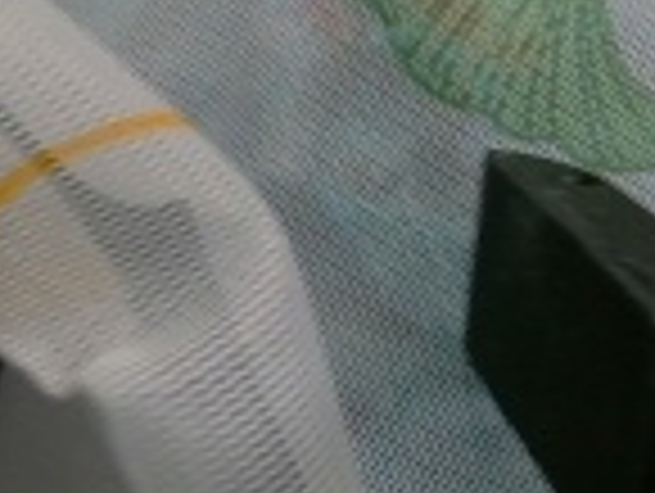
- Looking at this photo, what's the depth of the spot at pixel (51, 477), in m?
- about 0.107 meters
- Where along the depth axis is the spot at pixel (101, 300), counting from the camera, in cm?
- about 7.6 centimeters
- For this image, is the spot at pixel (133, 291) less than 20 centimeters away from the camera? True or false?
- true
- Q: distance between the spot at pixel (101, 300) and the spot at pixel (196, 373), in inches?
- about 0.4 inches
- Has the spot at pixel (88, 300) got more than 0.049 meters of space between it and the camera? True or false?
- true
